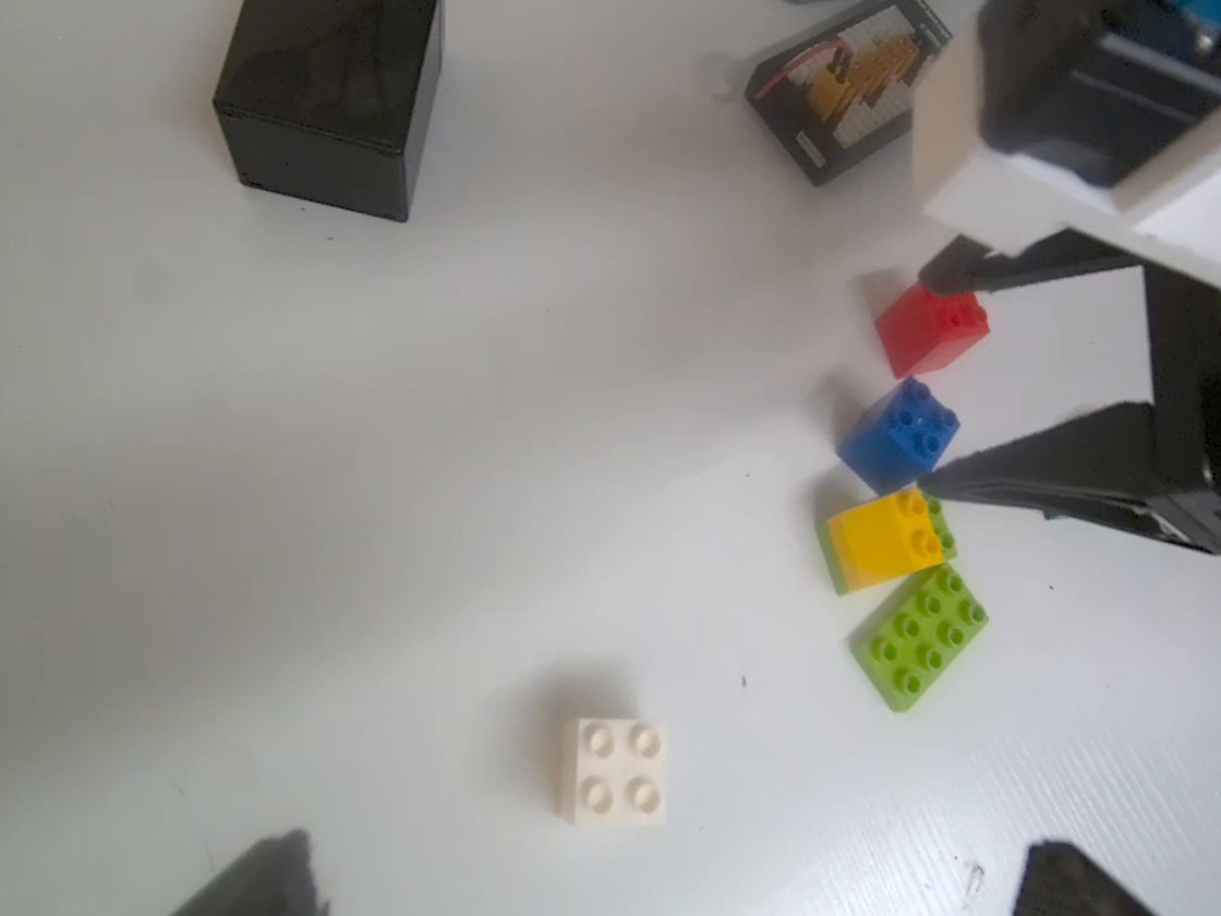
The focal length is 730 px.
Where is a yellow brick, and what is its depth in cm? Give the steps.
Position in the image: (883, 538)
Edges: (835, 556), (931, 523)
Span in pixels = √((931 - 835)² + (556 - 523)²) = 102 px
Real span ≈ 4.2 cm
Distance = focal length × real span / span in pixels = 730 × 4.2 / 102 = 30.1 cm
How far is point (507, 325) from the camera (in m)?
0.321
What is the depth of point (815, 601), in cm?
32.3
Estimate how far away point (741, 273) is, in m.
0.365
